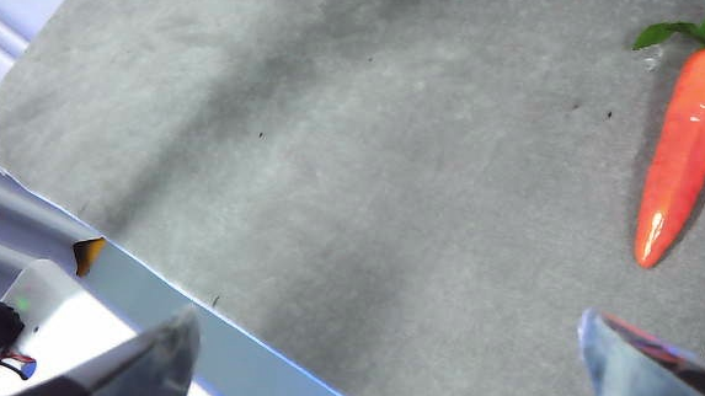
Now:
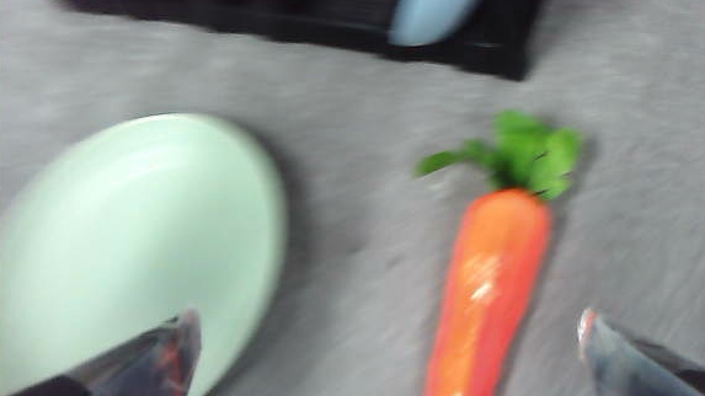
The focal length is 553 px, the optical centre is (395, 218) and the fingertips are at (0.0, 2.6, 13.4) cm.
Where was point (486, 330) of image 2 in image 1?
[695, 150]
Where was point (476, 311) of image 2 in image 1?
[689, 135]
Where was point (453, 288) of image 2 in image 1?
[669, 118]
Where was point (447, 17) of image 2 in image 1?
out of view
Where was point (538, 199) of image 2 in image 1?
out of view
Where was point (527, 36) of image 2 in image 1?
out of view
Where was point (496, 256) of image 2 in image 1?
out of view
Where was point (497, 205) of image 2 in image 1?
out of view
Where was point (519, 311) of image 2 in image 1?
out of view
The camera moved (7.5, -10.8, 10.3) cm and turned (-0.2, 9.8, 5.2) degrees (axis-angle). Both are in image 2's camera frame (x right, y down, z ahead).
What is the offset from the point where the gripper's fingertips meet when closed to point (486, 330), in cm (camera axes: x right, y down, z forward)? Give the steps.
Same point in image 1: (695, 150)
Lens distortion: small
With the camera's turn undone = (695, 150) rotated by (0.2, -9.8, -5.2) degrees = (575, 132)
Disparity in y = 132 - 330 = -198 px
Pixels from centre = 132 - 218 = -86 px
Depth = (focal length × move down - pixels from centre × move ahead) / disparity = (553 × (-10.8) - (-86) × 10.3) / (-198) = (-5972.4 - (-885.8)) / (-198) = -5086.6 / (-198) = 25.7 cm
Right of the camera = (x - centre x) × depth / focal length = (486 - 395) × 25.7 / 553 = 4.2 cm
Down from the camera = (y - centre y) × depth / focal length = (330 - 218) × 25.7 / 553 = 5.2 cm
Offset = (right, down, depth) - fingertips = (4.2, 5.2, 25.7) - (0.0, 2.6, 13.4) = (4.2, 2.6, 12.3) cm
Is that point where the fingertips would close? no
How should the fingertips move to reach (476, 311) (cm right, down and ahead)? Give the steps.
Same point in image 1: (689, 135)
Lens distortion: small
With the camera's turn undone = (689, 135) rotated by (0.2, -9.8, -5.2) degrees = (569, 118)
Disparity in y = 118 - 311 = -193 px
Pixels from centre = 118 - 218 = -100 px
Depth = (focal length × move down - pixels from centre × move ahead) / disparity = (553 × (-10.8) - (-100) × 10.3) / (-193) = (-5972.4 - (-1030)) / (-193) = -4942.4 / (-193) = 25.6 cm
Right of the camera = (x - centre x) × depth / focal length = (476 - 395) × 25.6 / 553 = 3.7 cm
Down from the camera = (y - centre y) × depth / focal length = (311 - 218) × 25.6 / 553 = 4.3 cm
Offset = (right, down, depth) - fingertips = (3.7, 4.3, 25.6) - (0.0, 2.6, 13.4) = (3.7, 1.7, 12.2) cm
Is that point where the fingertips would close? no
